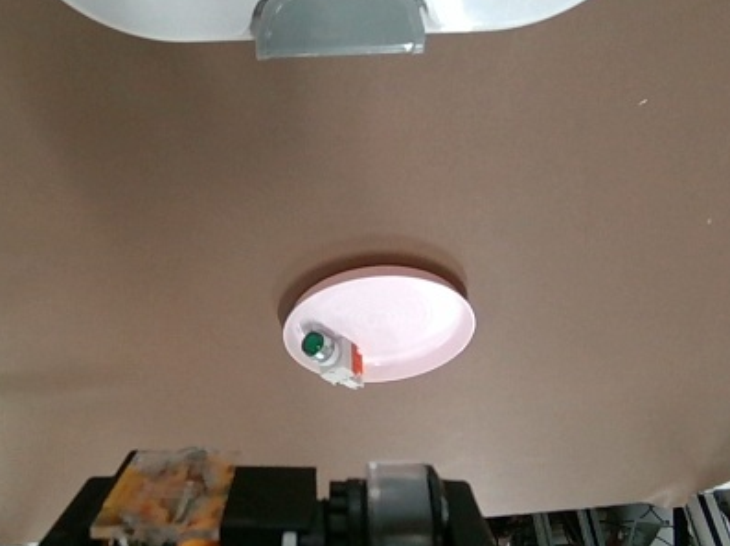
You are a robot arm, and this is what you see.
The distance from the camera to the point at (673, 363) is 802 millimeters.
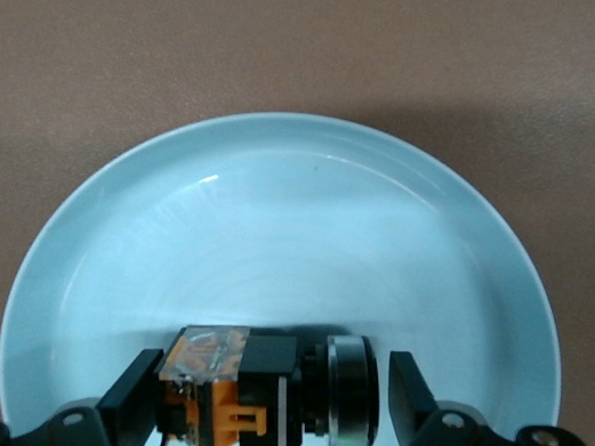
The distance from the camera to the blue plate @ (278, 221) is 150 millimeters.
